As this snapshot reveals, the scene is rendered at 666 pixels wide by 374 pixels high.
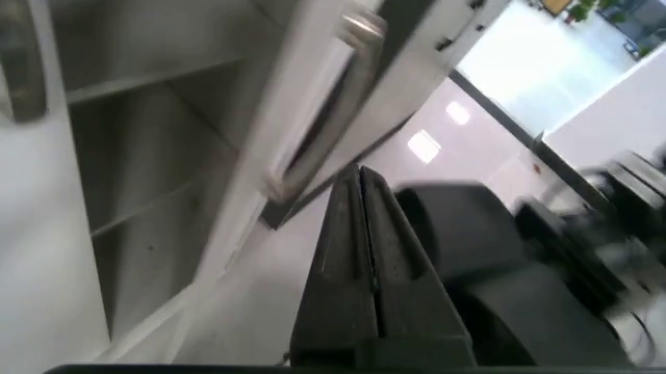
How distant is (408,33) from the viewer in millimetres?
517

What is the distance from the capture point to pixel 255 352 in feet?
2.412

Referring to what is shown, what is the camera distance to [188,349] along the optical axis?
69.0cm

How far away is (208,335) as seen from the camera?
717 millimetres

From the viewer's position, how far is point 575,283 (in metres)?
0.274

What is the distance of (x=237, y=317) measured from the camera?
761 millimetres

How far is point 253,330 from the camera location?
759 millimetres
